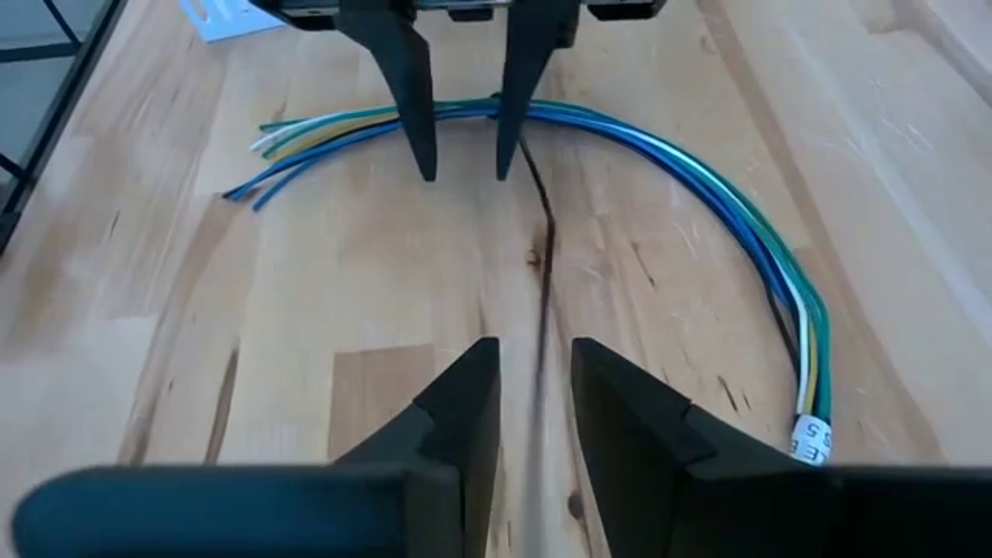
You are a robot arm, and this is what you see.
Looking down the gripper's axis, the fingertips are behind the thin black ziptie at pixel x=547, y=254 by 13 cm.
